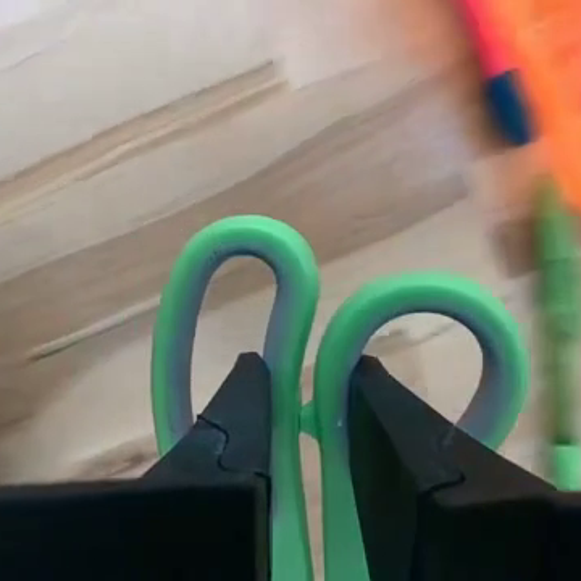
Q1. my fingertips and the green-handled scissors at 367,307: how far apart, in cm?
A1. Distance is 2.4cm.

